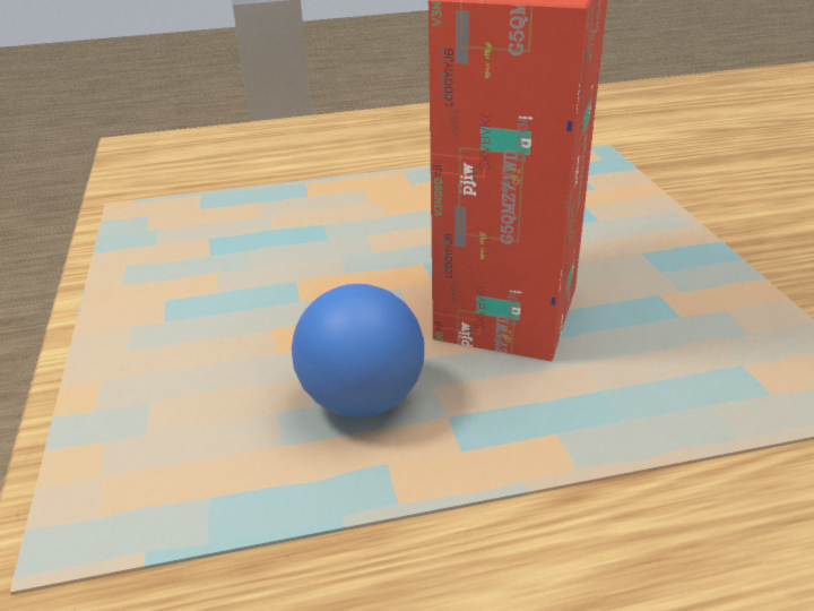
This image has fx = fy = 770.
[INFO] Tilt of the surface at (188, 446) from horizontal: 0°
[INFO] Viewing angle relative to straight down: 56°
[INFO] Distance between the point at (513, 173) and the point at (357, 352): 0.098m
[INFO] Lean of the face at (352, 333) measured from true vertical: 52°
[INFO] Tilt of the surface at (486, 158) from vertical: 0°
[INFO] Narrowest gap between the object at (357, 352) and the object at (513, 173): 0.026m
